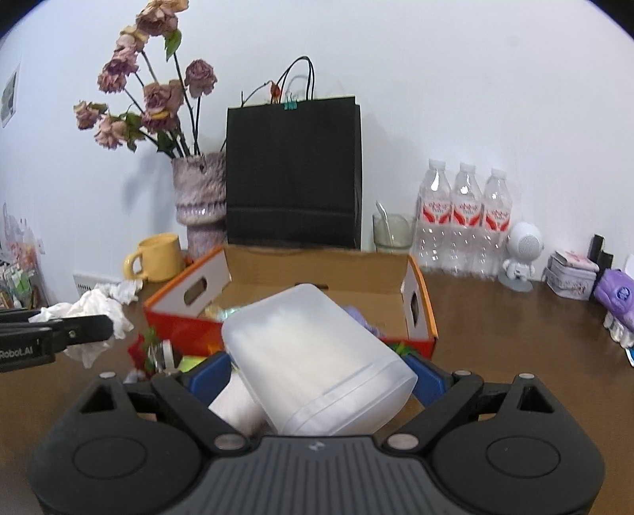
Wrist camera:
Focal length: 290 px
Of the frosted plastic container @ (313, 357) and pixel (310, 226), nearest the camera position is the frosted plastic container @ (313, 357).
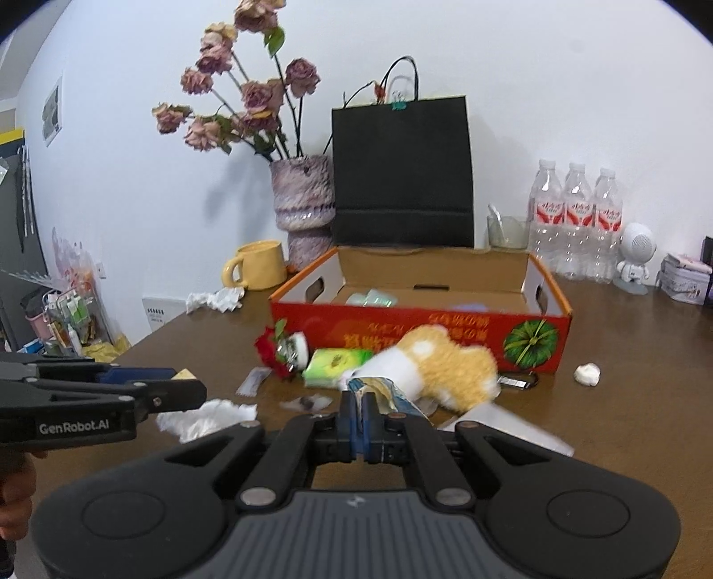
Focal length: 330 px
Of pixel (285, 521) and the small white wad @ (587, 373), nearest the camera position is pixel (285, 521).
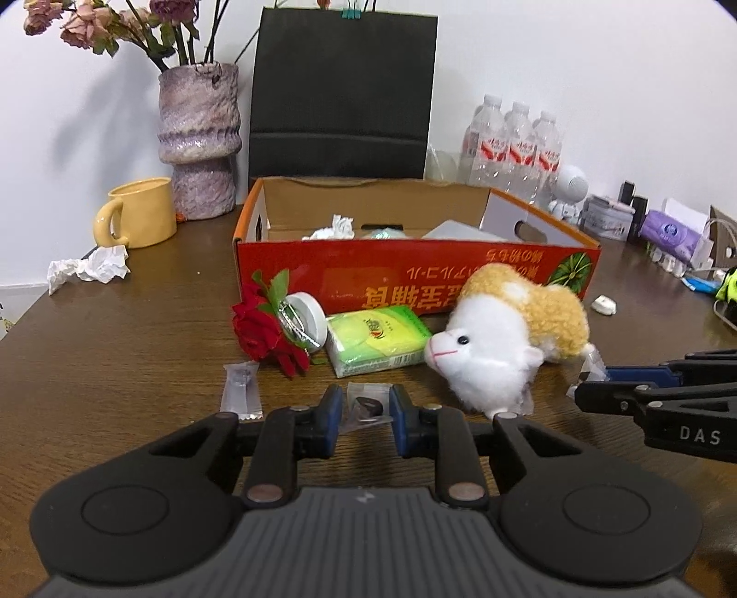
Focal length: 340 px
Of pixel (100, 253) and the red cardboard box @ (414, 272), nearest the camera position is the red cardboard box @ (414, 272).
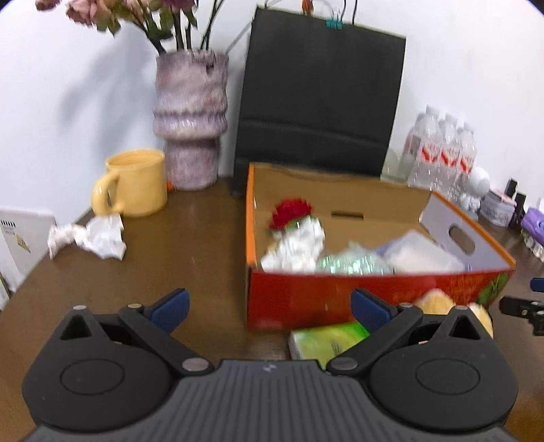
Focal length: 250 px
Of the black paper bag @ (319, 99) and the green packet @ (326, 340), nearest the camera position is the green packet.
